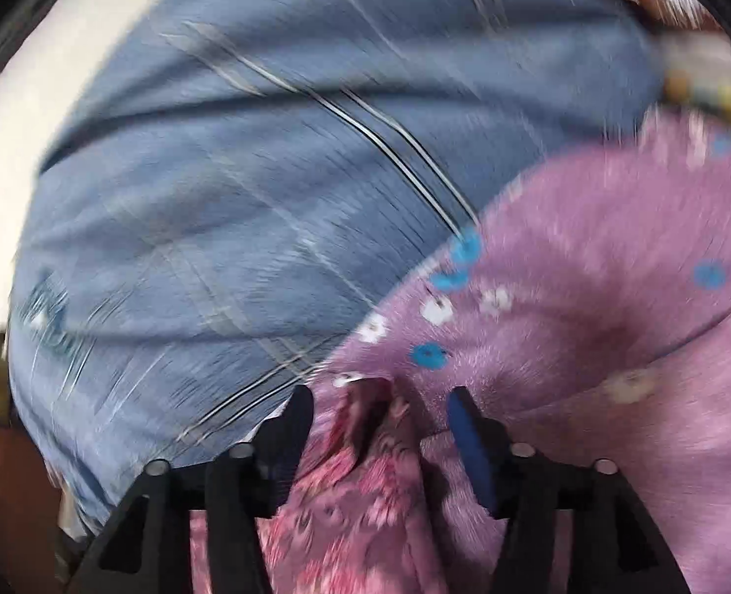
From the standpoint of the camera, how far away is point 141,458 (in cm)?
23.6

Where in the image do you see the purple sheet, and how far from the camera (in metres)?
[593,320], 0.108 metres

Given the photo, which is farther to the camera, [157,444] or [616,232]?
[157,444]

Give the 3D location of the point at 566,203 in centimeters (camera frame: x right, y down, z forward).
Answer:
(10.9, -5.3, 13.4)

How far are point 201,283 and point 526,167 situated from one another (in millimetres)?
200

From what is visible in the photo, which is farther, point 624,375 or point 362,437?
point 362,437

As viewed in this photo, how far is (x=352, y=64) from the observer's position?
121mm

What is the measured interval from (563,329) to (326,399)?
0.143 meters

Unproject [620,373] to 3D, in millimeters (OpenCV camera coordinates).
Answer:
(108, 31, 91)

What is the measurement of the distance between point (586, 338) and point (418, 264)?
93 millimetres

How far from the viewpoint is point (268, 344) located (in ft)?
0.589

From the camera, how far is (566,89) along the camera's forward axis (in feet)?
0.385

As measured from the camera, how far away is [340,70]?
12.3cm

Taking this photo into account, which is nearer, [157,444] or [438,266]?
[438,266]

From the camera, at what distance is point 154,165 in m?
0.144

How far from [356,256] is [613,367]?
0.138 m

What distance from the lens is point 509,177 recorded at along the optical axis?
14.0cm

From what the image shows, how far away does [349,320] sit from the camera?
17.1 cm
